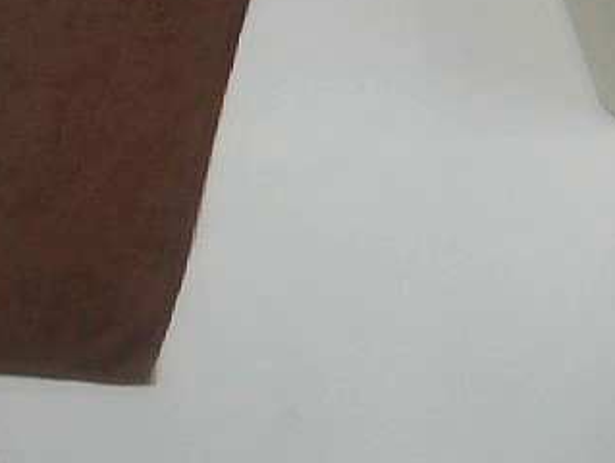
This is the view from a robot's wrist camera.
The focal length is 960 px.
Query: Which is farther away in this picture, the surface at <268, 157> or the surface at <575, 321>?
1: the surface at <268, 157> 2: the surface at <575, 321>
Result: 1
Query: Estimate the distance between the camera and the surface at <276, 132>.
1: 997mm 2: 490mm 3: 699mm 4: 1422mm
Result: 2
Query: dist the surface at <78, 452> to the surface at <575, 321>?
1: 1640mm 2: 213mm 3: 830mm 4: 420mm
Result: 2
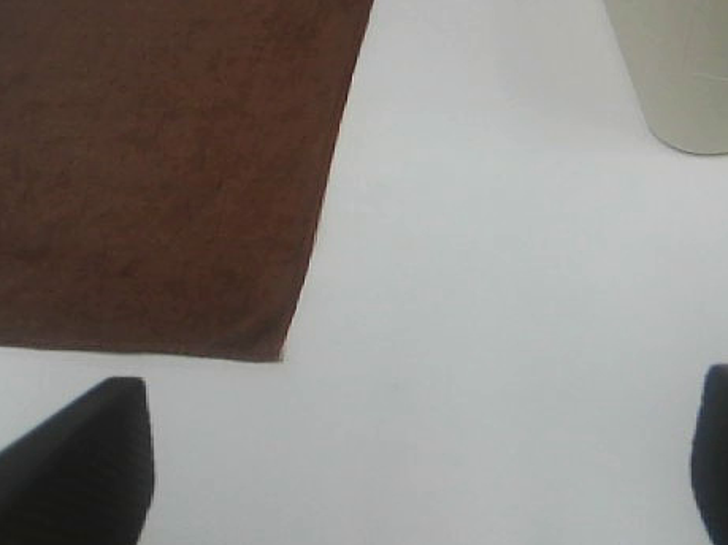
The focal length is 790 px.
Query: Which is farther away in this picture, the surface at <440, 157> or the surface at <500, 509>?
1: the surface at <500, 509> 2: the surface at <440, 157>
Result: 2
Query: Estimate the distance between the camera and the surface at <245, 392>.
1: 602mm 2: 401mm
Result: 2
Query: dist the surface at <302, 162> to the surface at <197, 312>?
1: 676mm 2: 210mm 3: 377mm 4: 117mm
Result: 4
